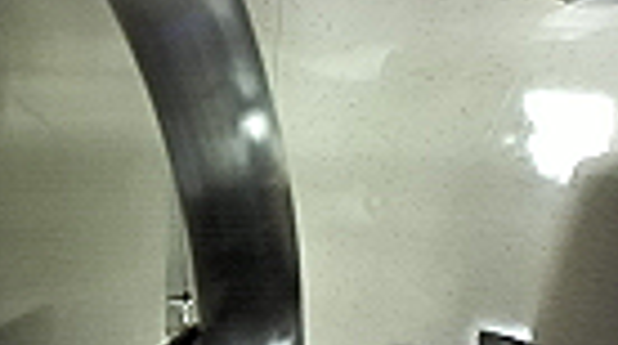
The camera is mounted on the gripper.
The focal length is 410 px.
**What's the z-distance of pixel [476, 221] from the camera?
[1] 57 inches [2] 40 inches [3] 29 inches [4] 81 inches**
[3]

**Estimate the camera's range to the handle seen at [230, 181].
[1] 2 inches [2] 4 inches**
[2]

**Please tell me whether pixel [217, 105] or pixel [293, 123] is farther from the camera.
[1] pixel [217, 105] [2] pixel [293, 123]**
[2]

